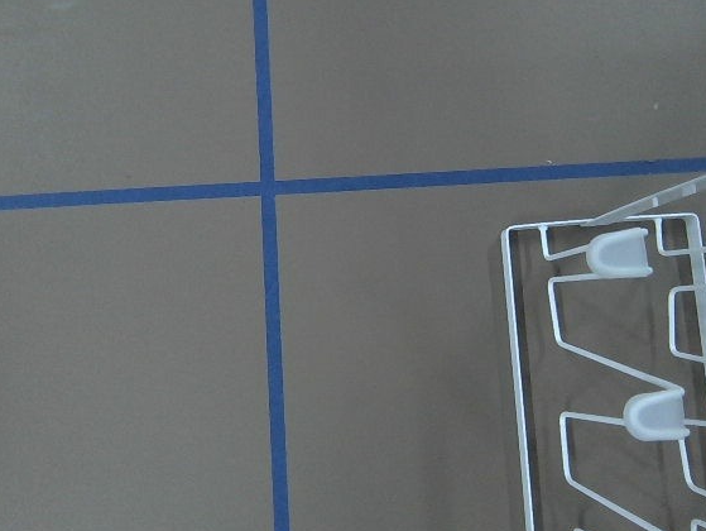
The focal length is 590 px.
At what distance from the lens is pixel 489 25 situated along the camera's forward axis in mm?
422

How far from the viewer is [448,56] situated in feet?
1.38

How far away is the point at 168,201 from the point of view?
414 millimetres

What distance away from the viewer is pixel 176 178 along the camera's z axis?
0.41 metres

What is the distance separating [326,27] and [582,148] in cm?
20.3

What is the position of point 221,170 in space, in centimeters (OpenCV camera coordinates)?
(-9.3, -6.8, 41.5)

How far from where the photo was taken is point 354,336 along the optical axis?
40.4 centimetres

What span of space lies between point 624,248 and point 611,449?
206 millimetres

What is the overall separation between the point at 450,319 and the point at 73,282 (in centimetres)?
26.3

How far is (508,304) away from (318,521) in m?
0.19

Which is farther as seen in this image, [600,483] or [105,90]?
[105,90]

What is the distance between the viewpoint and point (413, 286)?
0.41 metres

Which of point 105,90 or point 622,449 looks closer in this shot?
point 622,449

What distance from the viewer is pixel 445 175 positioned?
41.3cm

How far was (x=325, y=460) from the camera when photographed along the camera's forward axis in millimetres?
396

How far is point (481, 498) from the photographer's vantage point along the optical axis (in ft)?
1.29

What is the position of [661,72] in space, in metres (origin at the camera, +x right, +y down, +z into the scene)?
(0.221, -0.138, 0.418)

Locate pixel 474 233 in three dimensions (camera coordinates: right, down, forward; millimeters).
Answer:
(85, -23, 409)

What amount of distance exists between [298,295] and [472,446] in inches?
6.17

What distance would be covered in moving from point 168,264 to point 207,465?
0.459ft
